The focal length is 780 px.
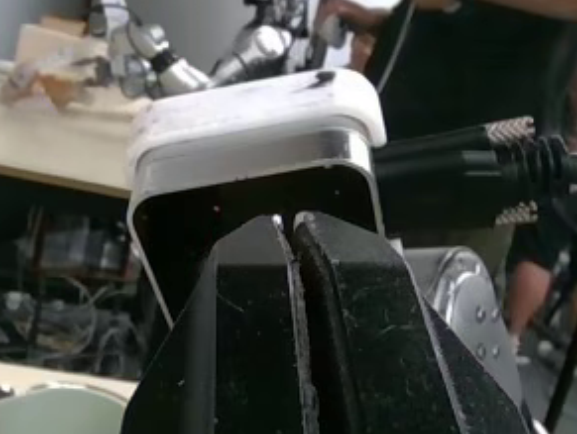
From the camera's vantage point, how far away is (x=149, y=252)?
0.14 metres

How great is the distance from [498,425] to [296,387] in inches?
0.65

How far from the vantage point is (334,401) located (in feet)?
0.21

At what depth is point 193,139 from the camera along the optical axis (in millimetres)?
133

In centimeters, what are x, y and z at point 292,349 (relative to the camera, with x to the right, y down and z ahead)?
(0.0, 1.1, 6.6)

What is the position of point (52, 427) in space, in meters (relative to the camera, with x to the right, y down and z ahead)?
(-0.145, 0.129, 0.473)

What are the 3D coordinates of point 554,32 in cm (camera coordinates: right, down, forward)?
(35.3, -24.7, 106.6)

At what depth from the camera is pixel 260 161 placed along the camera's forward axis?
129 mm

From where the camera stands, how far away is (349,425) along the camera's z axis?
0.199 feet

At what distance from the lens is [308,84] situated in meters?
0.14

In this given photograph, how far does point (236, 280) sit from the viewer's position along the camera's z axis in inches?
2.85

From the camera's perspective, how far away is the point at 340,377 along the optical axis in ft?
0.21

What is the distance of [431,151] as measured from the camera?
0.15 meters
